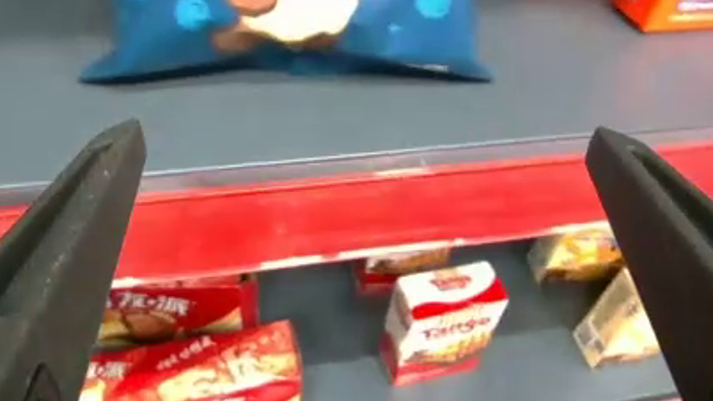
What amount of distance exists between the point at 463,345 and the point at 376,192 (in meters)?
0.390

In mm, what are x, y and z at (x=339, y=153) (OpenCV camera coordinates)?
(-7, -22, 262)

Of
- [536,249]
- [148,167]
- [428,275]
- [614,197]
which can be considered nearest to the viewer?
[614,197]

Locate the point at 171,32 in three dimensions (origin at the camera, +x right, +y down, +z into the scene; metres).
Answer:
(-0.088, -0.080, 0.266)

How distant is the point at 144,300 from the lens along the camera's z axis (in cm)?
56.4

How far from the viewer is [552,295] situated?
722mm

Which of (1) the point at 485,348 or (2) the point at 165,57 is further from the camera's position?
(1) the point at 485,348

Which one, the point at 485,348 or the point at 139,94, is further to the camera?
the point at 485,348

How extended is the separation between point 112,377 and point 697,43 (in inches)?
19.90

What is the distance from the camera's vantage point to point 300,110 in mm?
280

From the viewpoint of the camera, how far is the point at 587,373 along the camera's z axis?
670 mm

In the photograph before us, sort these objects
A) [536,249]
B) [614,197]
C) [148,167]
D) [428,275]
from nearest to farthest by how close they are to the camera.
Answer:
[614,197] < [148,167] < [428,275] < [536,249]

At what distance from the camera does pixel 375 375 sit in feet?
2.089

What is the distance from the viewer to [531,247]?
74.5cm

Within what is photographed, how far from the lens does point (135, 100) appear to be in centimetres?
27.5

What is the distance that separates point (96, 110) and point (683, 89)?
0.309m

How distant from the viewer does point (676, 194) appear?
0.102 metres

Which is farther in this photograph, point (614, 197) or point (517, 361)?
point (517, 361)

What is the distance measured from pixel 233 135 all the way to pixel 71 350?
0.186 meters

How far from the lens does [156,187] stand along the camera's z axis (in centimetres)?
24.5

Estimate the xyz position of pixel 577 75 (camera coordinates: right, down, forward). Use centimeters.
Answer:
(12.3, -7.0, 32.1)

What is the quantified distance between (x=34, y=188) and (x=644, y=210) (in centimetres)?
22.6

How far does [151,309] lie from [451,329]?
0.971 ft
